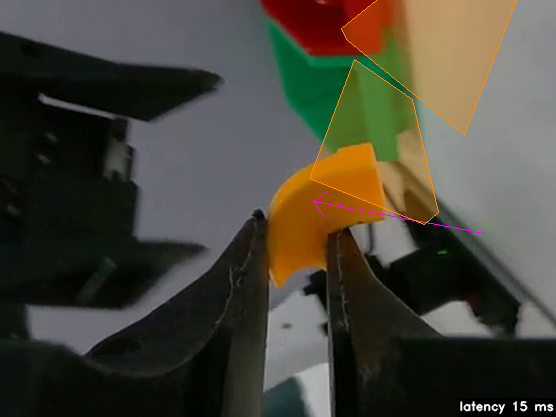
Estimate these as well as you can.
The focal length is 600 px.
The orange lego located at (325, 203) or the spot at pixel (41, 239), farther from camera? the spot at pixel (41, 239)
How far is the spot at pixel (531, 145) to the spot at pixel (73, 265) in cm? 30.3cm
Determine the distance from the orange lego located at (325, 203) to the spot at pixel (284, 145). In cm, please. 68.7cm
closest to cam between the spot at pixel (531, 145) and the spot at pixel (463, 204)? the spot at pixel (531, 145)
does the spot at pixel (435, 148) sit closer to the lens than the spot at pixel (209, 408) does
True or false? false
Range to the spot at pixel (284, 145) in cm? 81.8cm
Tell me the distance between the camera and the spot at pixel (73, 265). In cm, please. 24.1cm
